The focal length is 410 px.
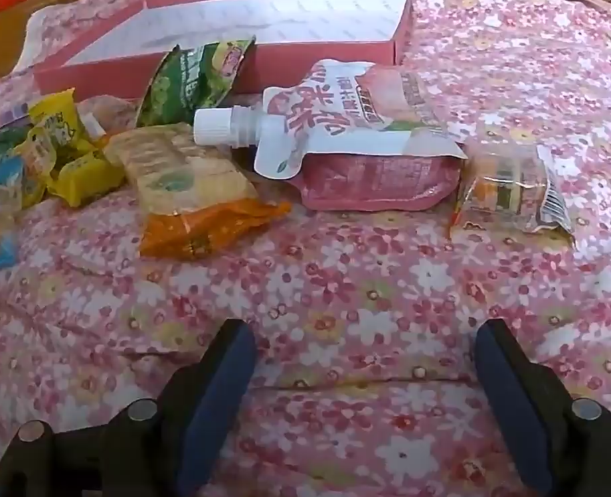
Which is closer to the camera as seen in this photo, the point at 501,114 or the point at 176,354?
the point at 176,354

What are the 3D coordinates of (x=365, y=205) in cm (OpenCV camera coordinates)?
(2.0, -1.5, 14.0)

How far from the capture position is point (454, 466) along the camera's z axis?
0.274 ft

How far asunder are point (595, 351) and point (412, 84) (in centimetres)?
12.2

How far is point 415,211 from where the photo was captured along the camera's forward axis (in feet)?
0.465

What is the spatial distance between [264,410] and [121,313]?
0.181ft

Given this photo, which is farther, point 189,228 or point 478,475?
point 189,228

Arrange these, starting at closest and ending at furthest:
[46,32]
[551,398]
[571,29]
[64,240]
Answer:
[551,398] < [64,240] < [571,29] < [46,32]

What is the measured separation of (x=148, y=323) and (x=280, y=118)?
8.9 centimetres

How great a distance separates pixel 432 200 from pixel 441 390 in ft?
0.222

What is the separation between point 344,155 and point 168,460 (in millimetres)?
100

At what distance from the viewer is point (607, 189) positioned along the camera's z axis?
136mm

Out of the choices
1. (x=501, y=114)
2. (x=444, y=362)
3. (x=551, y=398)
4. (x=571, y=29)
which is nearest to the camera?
(x=551, y=398)

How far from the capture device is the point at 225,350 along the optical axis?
9.6 cm

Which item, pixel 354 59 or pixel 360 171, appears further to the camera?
pixel 354 59

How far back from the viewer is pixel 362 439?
0.305ft

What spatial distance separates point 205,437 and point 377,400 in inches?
1.76

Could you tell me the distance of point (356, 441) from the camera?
93 mm

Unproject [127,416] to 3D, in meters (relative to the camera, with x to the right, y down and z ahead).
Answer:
(-0.038, 0.035, 0.076)

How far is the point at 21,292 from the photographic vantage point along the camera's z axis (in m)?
0.130

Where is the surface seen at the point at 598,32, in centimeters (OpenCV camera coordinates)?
(22.8, -17.2, 23.4)

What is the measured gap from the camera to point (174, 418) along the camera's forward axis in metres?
0.076

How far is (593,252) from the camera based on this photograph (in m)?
0.117
